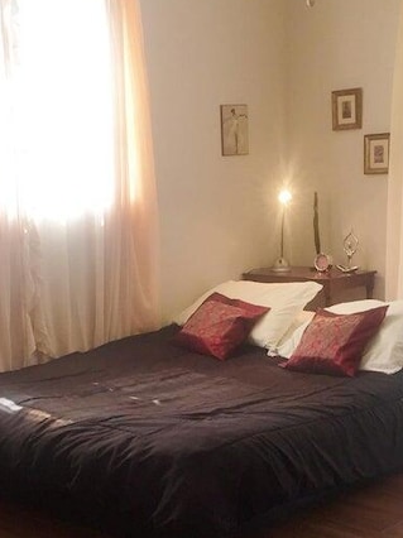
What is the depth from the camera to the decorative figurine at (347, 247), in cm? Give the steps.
Opposite edges: (351, 228), (347, 272)
Real span parallel to the image plane: about 25.8 cm
Apparent span = sqrt((351 - 347)^2 + (272 - 228)^2) = 44 px
Focal length: about 910 px
Depth = focal length * real span / apparent span = 910 * 25.8 / 44 = 533.6 cm
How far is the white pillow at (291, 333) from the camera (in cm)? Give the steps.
Opposite edges: (312, 312), (275, 357)
Real span parallel to the image plane: about 29.3 cm
Apparent span = sqrt((312 - 275)^2 + (357 - 312)^2) = 58 px
Depth = focal length * real span / apparent span = 910 * 29.3 / 58 = 459.7 cm
